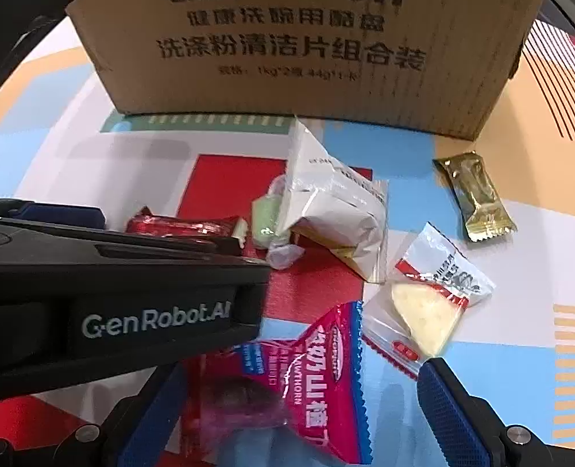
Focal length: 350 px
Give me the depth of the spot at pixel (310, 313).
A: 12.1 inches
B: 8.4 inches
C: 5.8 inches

C

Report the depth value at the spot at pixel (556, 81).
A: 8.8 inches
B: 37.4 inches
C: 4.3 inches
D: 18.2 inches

A

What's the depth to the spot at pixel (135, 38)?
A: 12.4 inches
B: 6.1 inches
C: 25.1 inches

B

